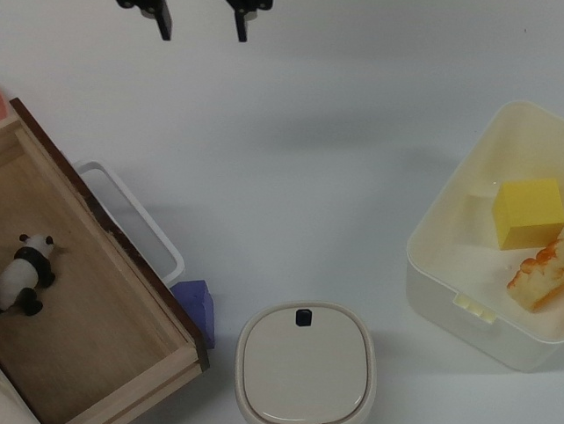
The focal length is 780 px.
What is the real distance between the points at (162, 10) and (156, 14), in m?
0.01
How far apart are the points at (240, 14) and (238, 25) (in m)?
0.01
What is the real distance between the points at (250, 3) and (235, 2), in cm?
1.5
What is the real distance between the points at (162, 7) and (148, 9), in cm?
2.0
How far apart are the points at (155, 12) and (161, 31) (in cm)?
2.4
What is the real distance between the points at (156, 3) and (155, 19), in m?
0.03
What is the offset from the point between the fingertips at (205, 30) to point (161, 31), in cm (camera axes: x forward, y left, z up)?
-1.5, 3.5, -0.6
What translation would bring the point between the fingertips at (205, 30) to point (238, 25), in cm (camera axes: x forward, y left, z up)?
-2.4, -3.3, -0.3
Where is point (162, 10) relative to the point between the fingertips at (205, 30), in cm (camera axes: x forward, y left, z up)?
-2.8, 3.0, 0.8
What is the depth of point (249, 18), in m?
0.67
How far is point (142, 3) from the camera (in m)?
0.64
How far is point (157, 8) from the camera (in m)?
0.65
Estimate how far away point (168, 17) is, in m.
0.68
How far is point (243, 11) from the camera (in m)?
0.65
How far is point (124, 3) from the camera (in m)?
0.64
